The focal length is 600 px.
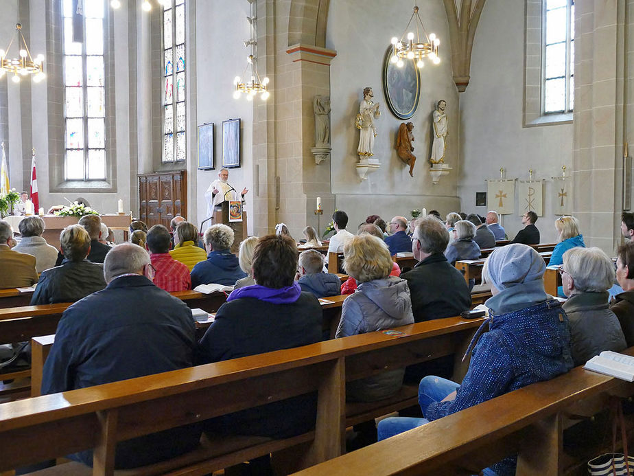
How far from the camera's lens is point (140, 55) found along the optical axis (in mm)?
15820

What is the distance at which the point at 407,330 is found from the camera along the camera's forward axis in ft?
10.0

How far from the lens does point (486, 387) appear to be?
84.5 inches

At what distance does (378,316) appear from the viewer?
314 cm

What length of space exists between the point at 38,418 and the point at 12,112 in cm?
1606

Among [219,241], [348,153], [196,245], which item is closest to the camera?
[219,241]

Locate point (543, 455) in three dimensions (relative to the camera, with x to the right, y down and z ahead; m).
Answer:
(0.78, 0.75, 2.05)

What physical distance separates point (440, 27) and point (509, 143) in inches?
130

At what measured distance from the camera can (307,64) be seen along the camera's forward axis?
11672 mm

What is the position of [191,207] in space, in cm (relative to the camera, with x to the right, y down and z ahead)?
(-304, -75, 1441)

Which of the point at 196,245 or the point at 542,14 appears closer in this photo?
the point at 196,245

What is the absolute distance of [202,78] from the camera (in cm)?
1410

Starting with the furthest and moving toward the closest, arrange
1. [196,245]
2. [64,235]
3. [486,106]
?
[486,106]
[196,245]
[64,235]

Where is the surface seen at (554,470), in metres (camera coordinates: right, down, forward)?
(0.79, 0.78, 1.99)

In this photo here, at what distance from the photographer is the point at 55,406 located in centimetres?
183

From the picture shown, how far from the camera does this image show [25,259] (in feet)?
16.5

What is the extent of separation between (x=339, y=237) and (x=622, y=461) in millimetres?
4999

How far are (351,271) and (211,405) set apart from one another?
1.17 metres

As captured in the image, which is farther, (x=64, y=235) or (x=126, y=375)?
(x=64, y=235)

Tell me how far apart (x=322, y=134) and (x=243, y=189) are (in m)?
2.29

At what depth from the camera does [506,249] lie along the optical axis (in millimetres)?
2332

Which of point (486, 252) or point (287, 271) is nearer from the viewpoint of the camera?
point (287, 271)

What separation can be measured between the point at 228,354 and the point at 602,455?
5.11ft
